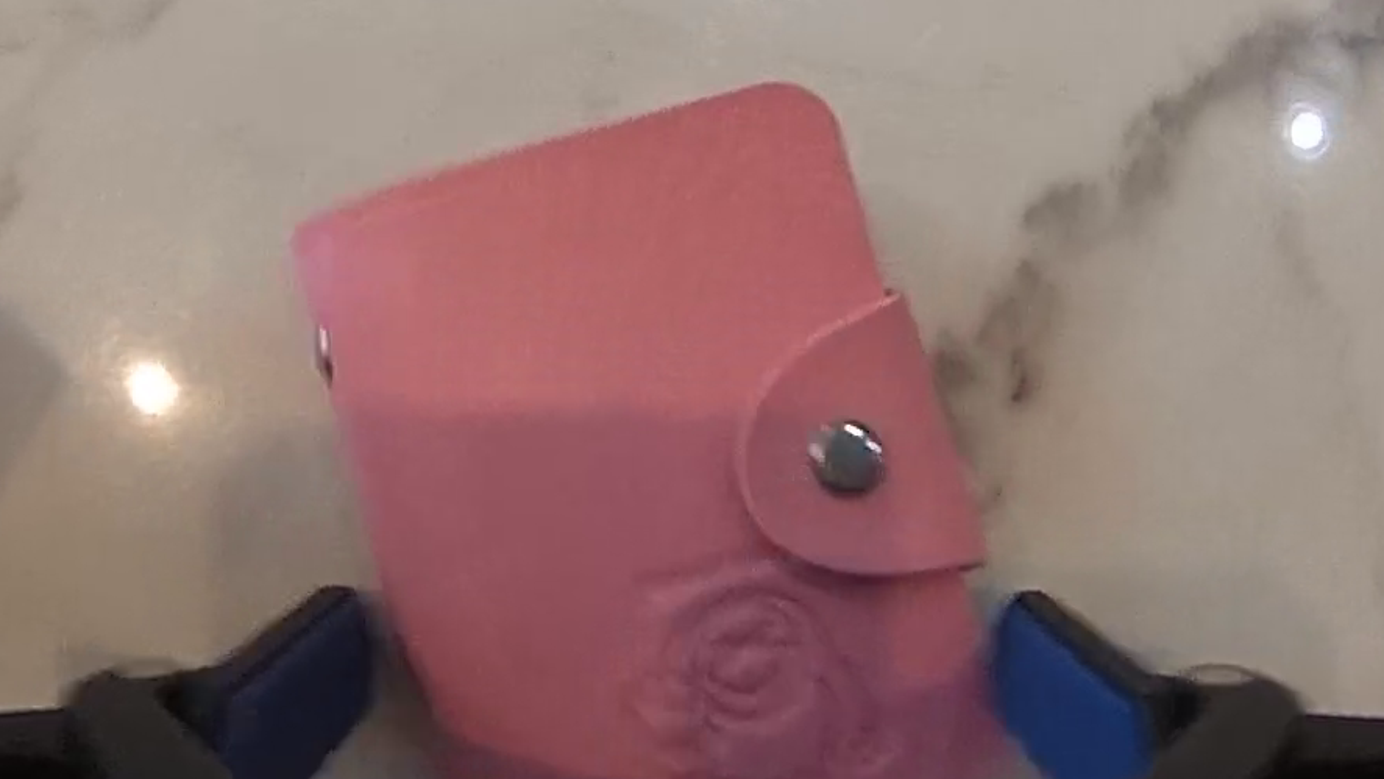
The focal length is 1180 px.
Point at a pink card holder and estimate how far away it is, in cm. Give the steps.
Location: (646, 470)
Edges: (383, 600), (952, 437)
Apparent size = √((952 − 383)² + (600 − 437)²) = 592 px
Real size ≈ 7.3 cm
Depth = focal length × real size / apparent size = 1180 × 7.3 / 592 = 14.6 cm
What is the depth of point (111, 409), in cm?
17.2
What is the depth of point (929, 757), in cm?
13.3
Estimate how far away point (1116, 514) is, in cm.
18.6
